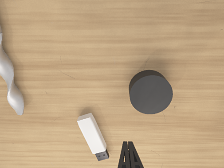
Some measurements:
Question: Need the farther of the plug at (x=93, y=136) and the cap at (x=150, y=92) from the camera.
Answer: the plug

Question: distance camera the spot at pixel (x=115, y=5)
[centimetres]
Answer: 12.3 centimetres

Question: Along the viewing direction, how far away is the spot at pixel (x=36, y=0)? [centimetres]
Answer: 12.4 centimetres

Question: How far away from the viewer does the spot at pixel (x=34, y=57) sit? [centimetres]
Answer: 14.1 centimetres

Question: From where this photo was taken, how far away is the spot at pixel (x=125, y=105)? [centimetres]
Answer: 15.4 centimetres

Question: If I'm looking through this camera, how far away is the spot at pixel (x=48, y=98)? [centimetres]
Answer: 15.5 centimetres

Question: Depth of the spot at pixel (x=131, y=21) from the viewer? [centimetres]
Answer: 12.6 centimetres

